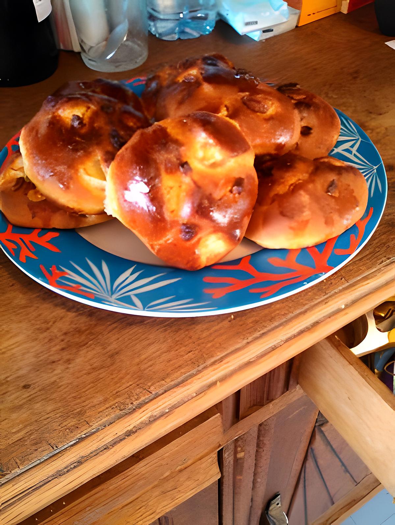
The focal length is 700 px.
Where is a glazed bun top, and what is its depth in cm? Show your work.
Location: (225, 100)
Endpoints: (150, 77), (300, 127)
Size in pixels = sqrt((300 - 150)**2 + (127 - 77)**2) = 158 px
Real size ~ 12.5 cm
Distance from the camera = focal length * real size / size in pixels = 700 * 12.5 / 158 = 55.4 cm
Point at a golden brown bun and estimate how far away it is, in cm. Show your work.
Location: (184, 189)
Endpoints: (172, 264), (200, 112)
Size in pixels = sqrt((200 - 172)**2 + (264 - 112)**2) = 155 px
Real size ~ 11.0 cm
Distance from the camera = focal length * real size / size in pixels = 700 * 11.0 / 155 = 49.7 cm
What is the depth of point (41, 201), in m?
0.544
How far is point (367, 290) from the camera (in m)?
0.543
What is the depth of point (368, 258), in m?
0.559
